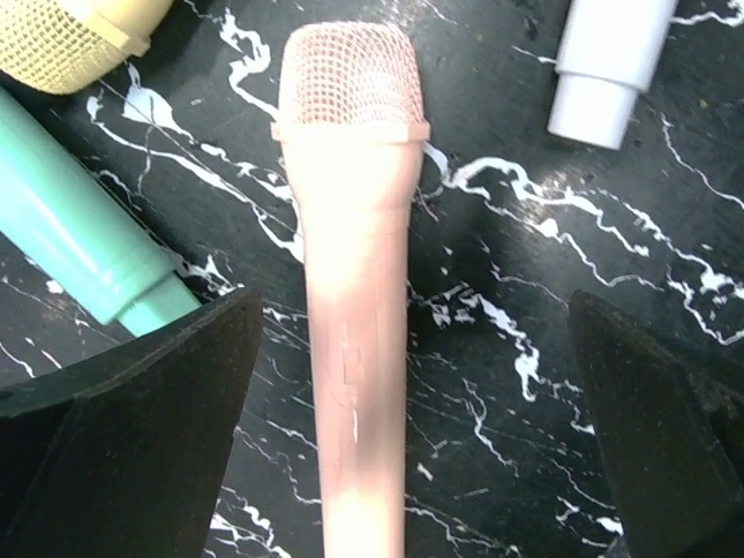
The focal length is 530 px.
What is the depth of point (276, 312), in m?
0.208
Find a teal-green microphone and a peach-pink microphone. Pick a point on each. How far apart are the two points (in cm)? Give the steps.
Teal-green microphone: at (64, 221), depth ≈ 17.0 cm
Peach-pink microphone: at (352, 127), depth ≈ 14.9 cm
Difference in the image plane ≈ 10.1 cm
Depth difference = 17.0 − 14.9 = 2.1 cm
Distance = √(difference in the image plane² + depth difference²) = √(10.1² + 2.1²) = 10.3 cm
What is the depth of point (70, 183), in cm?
17.5
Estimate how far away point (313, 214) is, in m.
0.163
